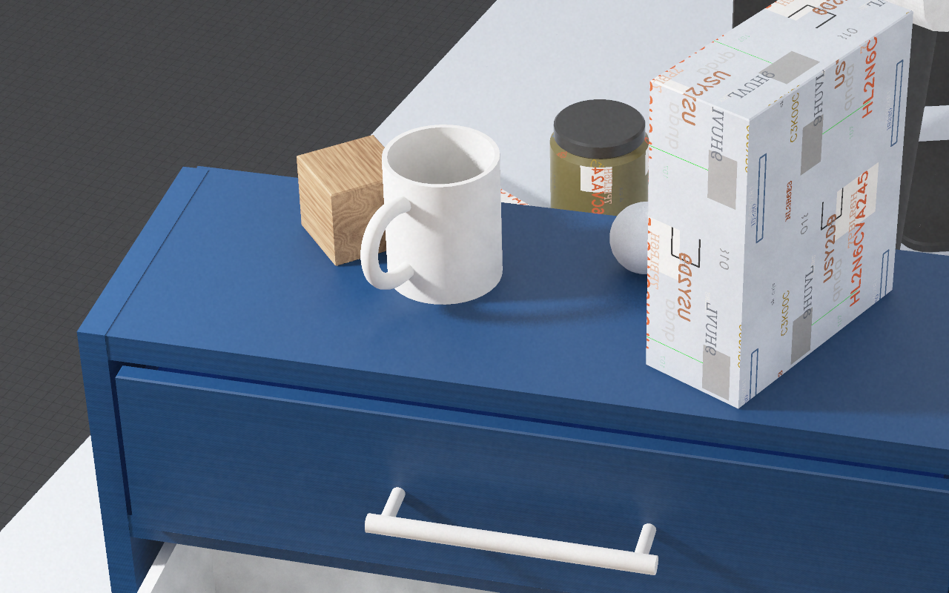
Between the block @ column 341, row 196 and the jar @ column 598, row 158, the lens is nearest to the block.
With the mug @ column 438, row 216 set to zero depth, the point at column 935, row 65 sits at 0.80 m.
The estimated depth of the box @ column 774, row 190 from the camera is 1.45 m.
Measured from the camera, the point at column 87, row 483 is 2.14 m away.
